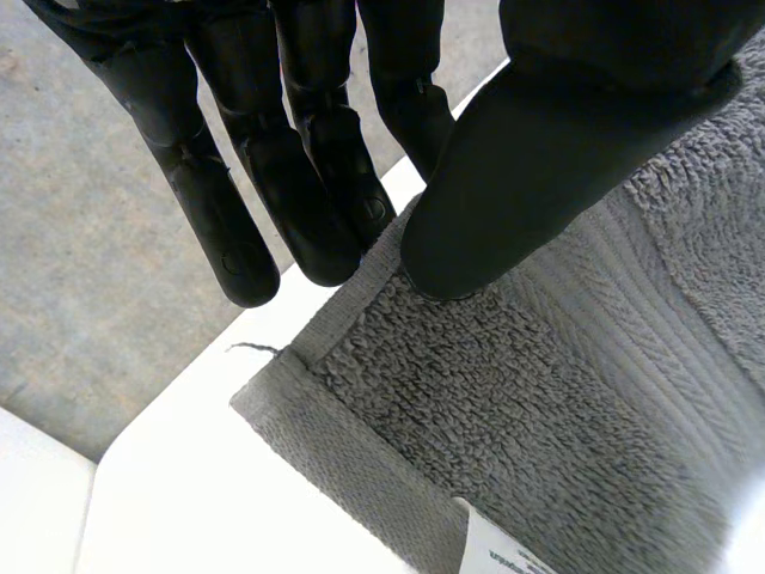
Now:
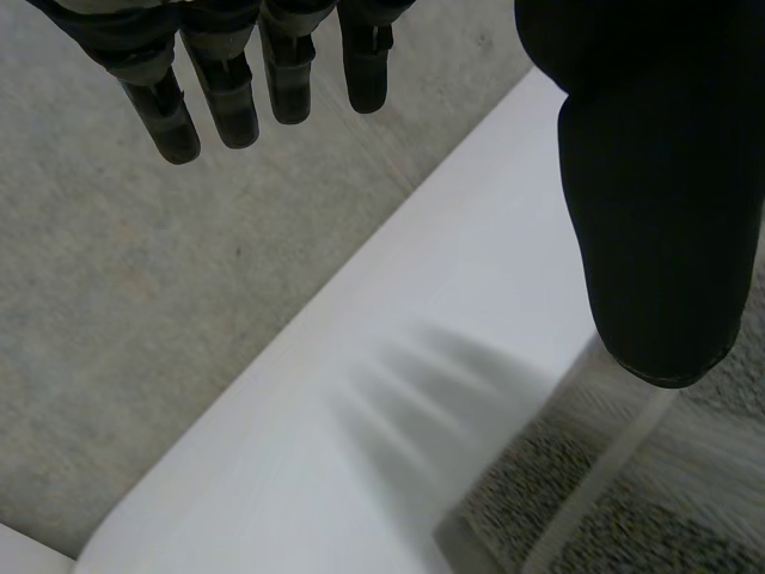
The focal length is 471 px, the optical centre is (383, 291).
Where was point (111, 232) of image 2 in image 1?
[129, 216]
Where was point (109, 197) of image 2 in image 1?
[128, 190]
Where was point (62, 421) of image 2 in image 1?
[88, 359]
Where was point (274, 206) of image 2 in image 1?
[255, 200]
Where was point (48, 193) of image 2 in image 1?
[82, 185]
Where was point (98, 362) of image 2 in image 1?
[116, 316]
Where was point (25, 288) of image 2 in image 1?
[63, 257]
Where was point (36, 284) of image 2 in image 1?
[71, 254]
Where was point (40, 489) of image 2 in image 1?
[70, 410]
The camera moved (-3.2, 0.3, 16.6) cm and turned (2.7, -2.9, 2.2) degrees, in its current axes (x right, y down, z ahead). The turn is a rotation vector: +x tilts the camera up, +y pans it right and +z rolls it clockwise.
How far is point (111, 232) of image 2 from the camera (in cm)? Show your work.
Match in image 1: (129, 216)
Lens distortion: small
Corrected for the turn = (129, 216) rotated by (-2.7, 2.9, -2.2) degrees = (158, 249)
Disparity in x = 158 - 111 = 47 px
Pixels from centre = 158 - 383 = -225 px
Depth = (focal length * move right - pixels from centre * move ahead) / disparity = (471 * (-3.2) - (-225) * 16.6) / 47 = (-1507.2 - (-3735)) / 47 = 2227.8 / 47 = 47.4 cm
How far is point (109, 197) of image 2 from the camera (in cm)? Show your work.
Match in image 1: (128, 190)
Lens distortion: small
Corrected for the turn = (128, 190) rotated by (-2.7, 2.9, -2.2) degrees = (157, 224)
Disparity in x = 157 - 109 = 48 px
Pixels from centre = 157 - 383 = -226 px
Depth = (focal length * move right - pixels from centre * move ahead) / disparity = (471 * (-3.2) - (-226) * 16.6) / 48 = (-1507.2 - (-3751.6)) / 48 = 2244.4 / 48 = 46.8 cm
